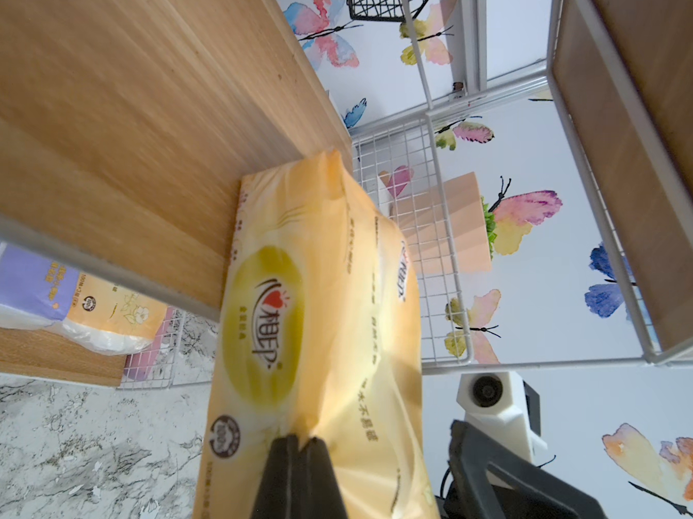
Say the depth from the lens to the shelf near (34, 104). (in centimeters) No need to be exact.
About 7 cm.
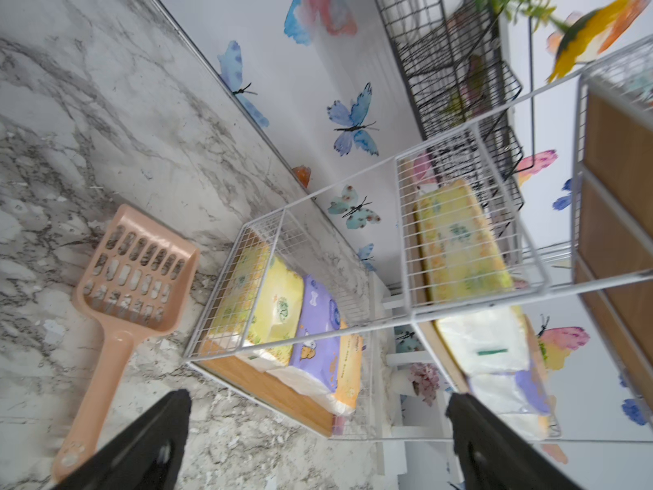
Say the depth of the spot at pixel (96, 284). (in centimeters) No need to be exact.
About 23 cm.
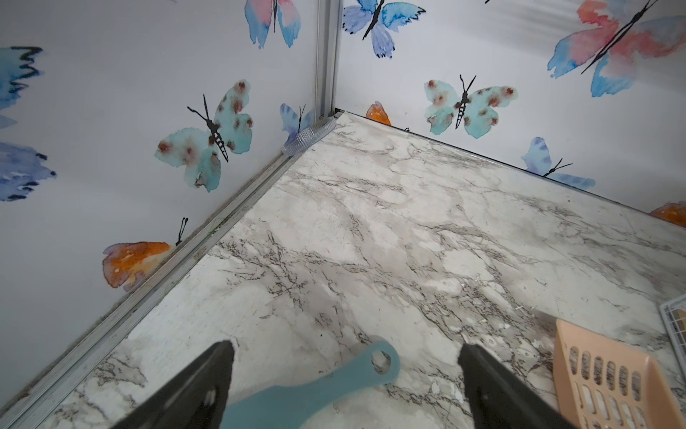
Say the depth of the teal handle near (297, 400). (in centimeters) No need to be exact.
About 18 cm.
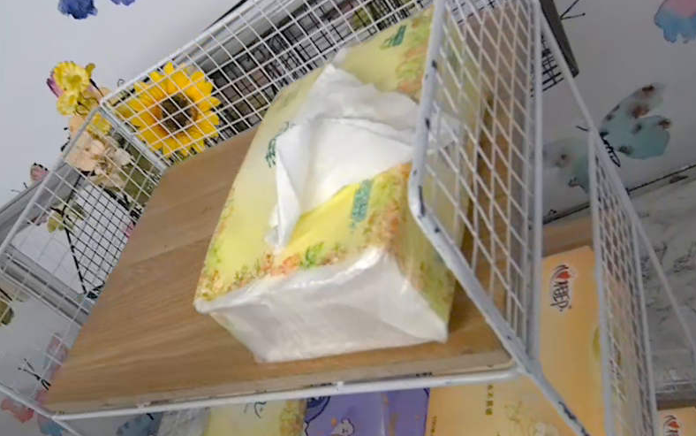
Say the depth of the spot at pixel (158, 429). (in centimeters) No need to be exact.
About 97 cm.
